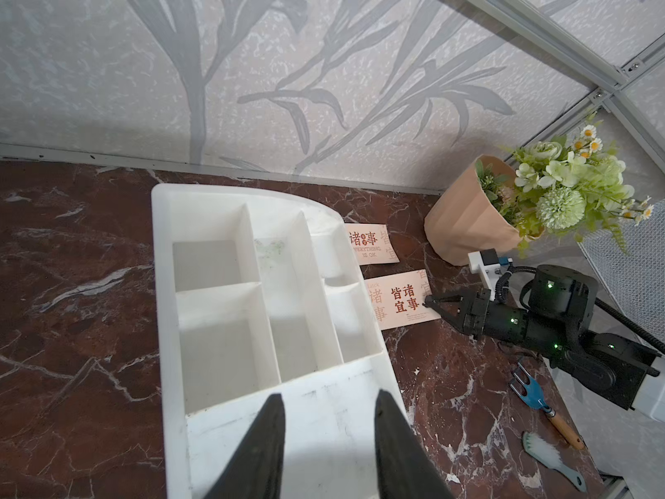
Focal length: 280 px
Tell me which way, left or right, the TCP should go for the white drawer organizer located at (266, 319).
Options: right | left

left

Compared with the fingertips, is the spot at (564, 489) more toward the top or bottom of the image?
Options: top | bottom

bottom

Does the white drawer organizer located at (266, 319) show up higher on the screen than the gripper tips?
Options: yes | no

yes

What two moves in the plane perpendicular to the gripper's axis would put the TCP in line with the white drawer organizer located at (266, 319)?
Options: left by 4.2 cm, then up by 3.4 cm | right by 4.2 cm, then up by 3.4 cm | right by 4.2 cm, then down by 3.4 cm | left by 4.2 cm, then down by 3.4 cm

left by 4.2 cm, then down by 3.4 cm

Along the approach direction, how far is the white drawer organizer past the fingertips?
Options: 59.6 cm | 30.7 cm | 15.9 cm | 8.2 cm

8.2 cm

